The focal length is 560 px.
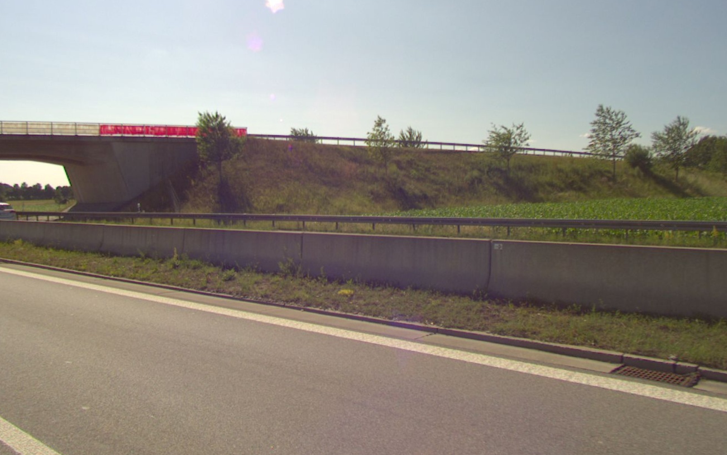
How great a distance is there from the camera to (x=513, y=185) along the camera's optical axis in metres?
63.6

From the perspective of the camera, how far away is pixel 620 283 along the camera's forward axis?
7.05 meters

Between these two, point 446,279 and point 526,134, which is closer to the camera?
point 446,279

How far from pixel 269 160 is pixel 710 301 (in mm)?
46548

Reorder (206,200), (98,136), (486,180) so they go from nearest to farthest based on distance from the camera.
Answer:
(206,200), (98,136), (486,180)

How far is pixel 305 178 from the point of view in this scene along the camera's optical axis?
166ft

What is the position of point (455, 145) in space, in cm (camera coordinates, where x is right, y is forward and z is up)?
(1092, 6810, 965)

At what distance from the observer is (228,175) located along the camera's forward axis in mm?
47259

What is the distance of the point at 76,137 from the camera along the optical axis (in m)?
46.3

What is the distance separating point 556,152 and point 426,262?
75.7 m

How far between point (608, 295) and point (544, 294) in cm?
73

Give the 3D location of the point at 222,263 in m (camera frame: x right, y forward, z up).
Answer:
(-2.82, 10.97, -0.70)

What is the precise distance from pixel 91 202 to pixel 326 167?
78.8 ft

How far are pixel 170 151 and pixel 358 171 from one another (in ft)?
60.3

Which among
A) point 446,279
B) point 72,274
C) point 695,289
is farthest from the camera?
point 72,274

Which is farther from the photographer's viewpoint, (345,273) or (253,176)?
(253,176)

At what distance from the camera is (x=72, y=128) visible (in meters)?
46.4

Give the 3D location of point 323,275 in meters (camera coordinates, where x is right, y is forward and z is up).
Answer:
(-0.70, 9.46, -0.78)

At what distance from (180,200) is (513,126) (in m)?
38.7

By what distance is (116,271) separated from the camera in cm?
1167

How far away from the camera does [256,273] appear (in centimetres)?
1021

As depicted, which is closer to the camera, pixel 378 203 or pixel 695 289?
pixel 695 289

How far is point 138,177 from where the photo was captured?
49162 mm
